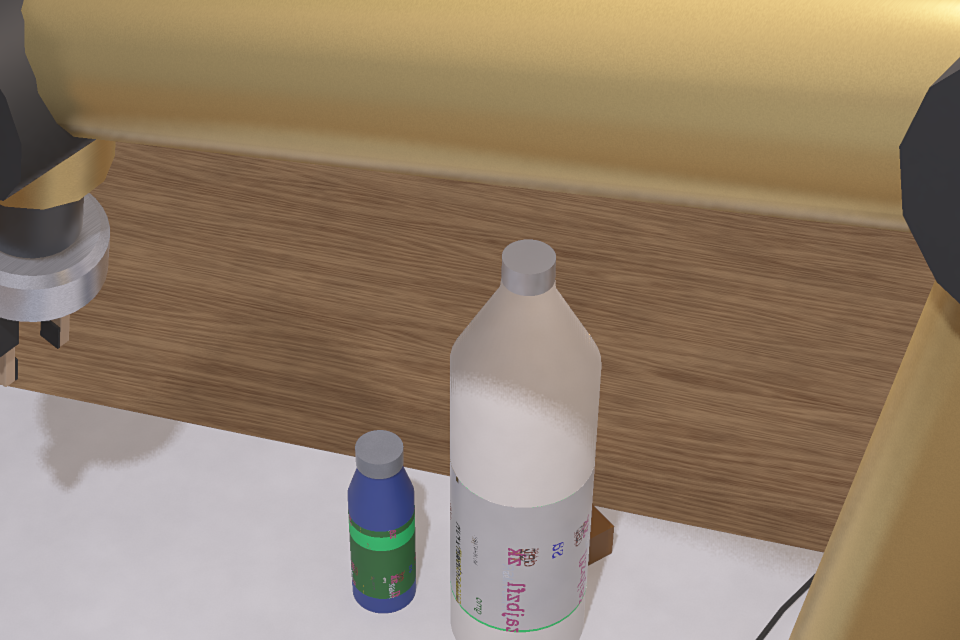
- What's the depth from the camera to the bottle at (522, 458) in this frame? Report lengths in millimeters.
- 1123 millimetres
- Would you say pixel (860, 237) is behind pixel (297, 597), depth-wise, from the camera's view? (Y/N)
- Y
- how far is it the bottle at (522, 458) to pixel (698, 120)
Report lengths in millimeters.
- 517 millimetres
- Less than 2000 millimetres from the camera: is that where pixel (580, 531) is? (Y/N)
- Y
